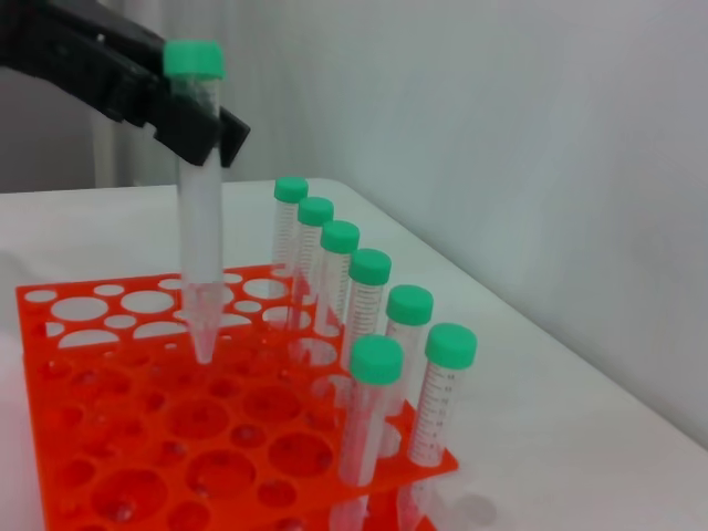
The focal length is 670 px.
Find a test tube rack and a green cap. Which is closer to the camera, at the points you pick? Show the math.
Test tube rack: at (156, 441), depth ~ 28.8 cm
Green cap: at (377, 354), depth ~ 24.7 cm
Comparison: 24.7 < 28.8
Closer: green cap
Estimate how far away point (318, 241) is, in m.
0.385
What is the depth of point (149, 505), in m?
0.266
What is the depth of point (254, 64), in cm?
89.0
